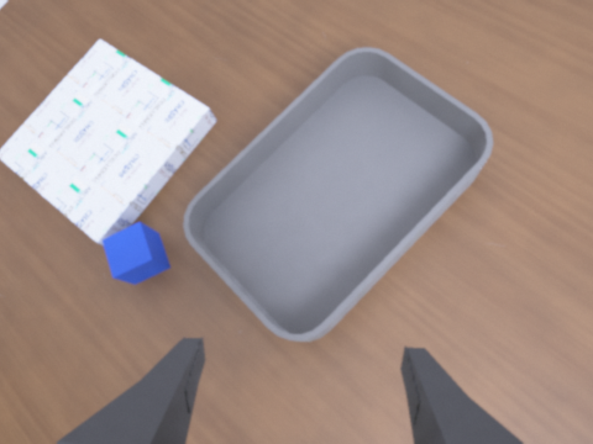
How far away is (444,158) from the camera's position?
32.7cm

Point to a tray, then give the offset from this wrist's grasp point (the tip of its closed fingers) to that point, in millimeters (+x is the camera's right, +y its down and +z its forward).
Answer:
(336, 191), offset (29, -70, 179)

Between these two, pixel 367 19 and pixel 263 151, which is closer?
pixel 263 151

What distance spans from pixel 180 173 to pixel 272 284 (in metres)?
0.126

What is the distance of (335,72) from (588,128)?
0.191m

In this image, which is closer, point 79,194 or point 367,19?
point 79,194

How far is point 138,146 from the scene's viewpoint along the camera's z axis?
35.0 centimetres

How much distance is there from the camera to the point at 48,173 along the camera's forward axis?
0.356 metres

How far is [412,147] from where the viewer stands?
333mm

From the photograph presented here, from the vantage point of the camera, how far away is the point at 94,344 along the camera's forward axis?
32.9cm

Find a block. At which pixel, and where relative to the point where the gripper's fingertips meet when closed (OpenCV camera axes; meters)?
[136,254], offset (-0.119, -0.023, 0.158)

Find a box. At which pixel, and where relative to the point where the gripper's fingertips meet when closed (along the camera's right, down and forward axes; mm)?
(106, 141), offset (-161, -115, 203)

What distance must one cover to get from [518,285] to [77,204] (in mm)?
336

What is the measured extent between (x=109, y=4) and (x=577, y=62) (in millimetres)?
429

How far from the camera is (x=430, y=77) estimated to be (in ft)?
1.154

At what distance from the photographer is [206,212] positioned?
33.6cm

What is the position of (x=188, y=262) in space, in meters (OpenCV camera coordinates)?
(-0.085, 0.032, 0.337)

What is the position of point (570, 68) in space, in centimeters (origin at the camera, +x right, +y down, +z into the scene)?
(21.1, -11.9, 33.6)

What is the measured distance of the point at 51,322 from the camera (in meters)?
0.340
